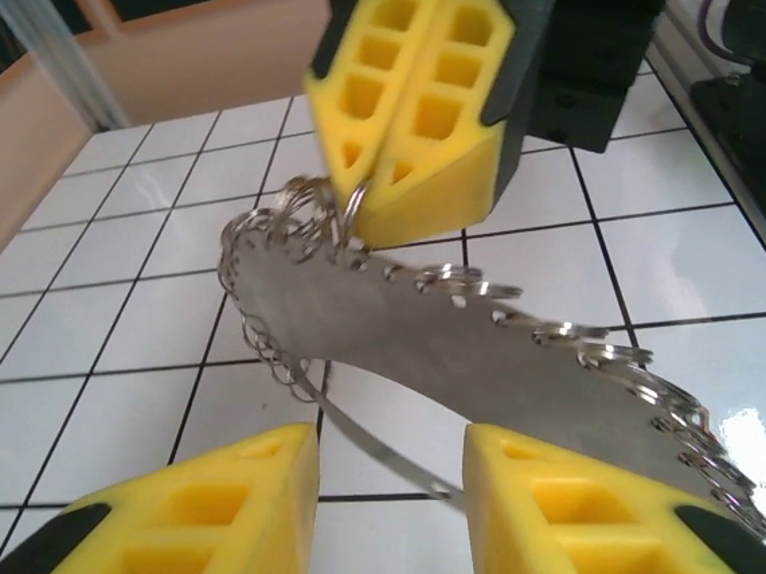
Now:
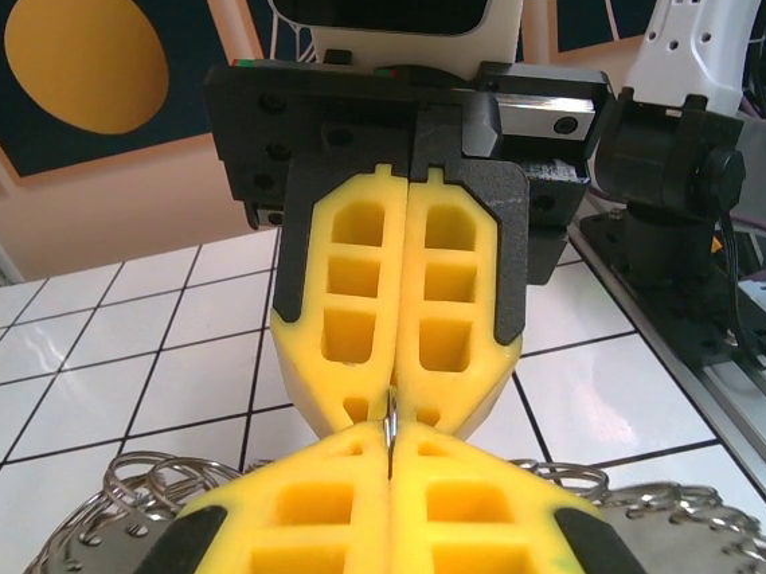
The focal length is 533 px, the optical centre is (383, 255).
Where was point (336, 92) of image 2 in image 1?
moved
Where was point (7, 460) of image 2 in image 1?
[138, 278]
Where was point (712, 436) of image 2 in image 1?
out of view
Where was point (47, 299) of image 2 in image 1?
[155, 142]
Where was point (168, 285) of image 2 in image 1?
[264, 134]
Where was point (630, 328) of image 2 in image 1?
[729, 199]
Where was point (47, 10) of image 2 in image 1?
out of view
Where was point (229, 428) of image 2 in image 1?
hidden
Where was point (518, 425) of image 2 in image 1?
[597, 281]
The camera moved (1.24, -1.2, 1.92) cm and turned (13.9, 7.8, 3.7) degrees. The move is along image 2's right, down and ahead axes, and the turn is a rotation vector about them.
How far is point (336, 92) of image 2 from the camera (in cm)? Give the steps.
Same point in image 1: it moved, so can't triangulate
Depth ~ 12.5 cm
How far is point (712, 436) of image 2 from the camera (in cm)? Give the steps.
Same point in image 1: out of view, so can't triangulate
Depth ~ 31.4 cm
